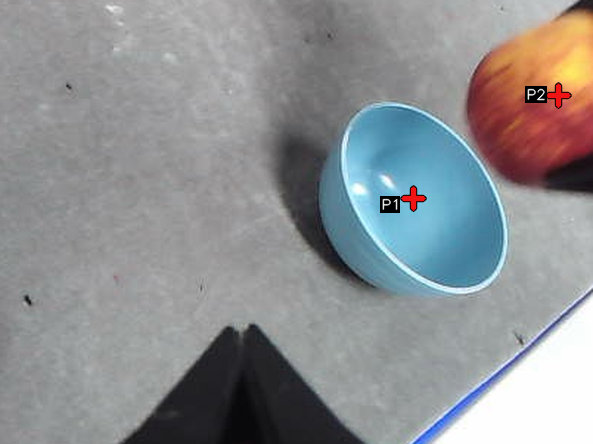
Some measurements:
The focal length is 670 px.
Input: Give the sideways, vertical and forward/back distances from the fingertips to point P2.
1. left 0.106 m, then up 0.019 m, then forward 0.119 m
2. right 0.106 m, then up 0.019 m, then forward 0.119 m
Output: 2
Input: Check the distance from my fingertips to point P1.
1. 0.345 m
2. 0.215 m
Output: 1
